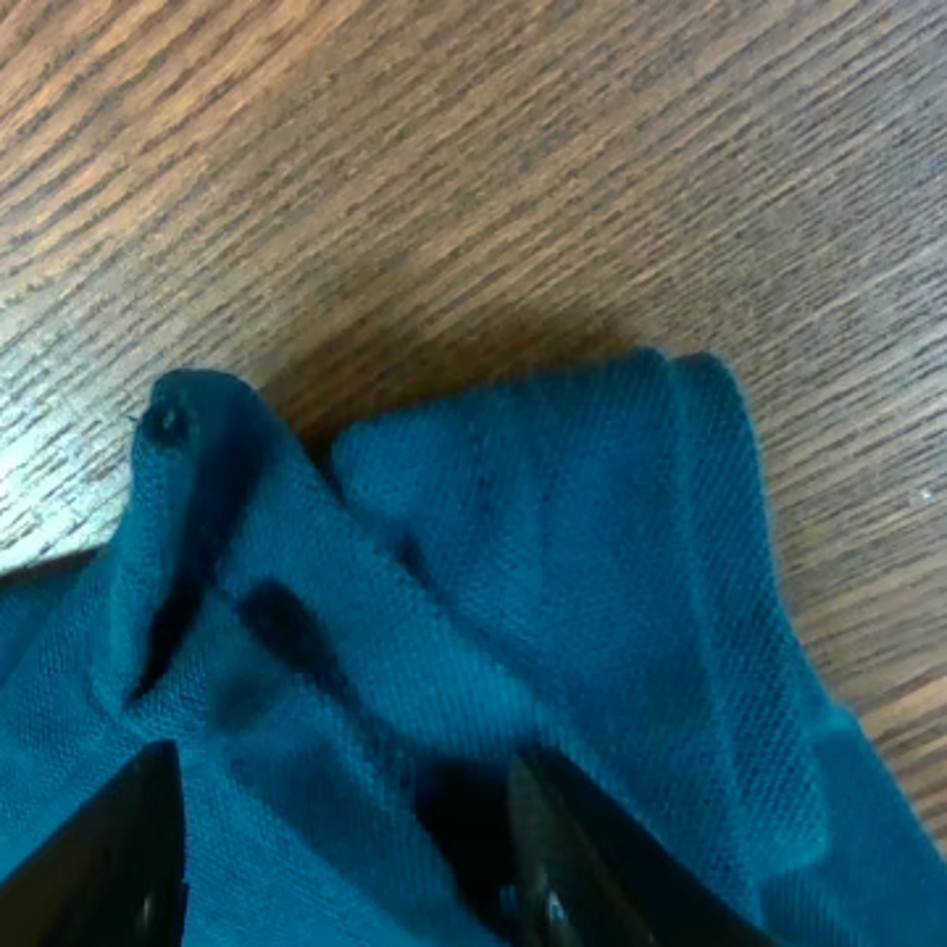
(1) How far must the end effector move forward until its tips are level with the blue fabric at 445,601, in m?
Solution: Roughly 0.018 m
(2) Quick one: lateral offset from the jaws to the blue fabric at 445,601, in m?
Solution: 0.010 m right
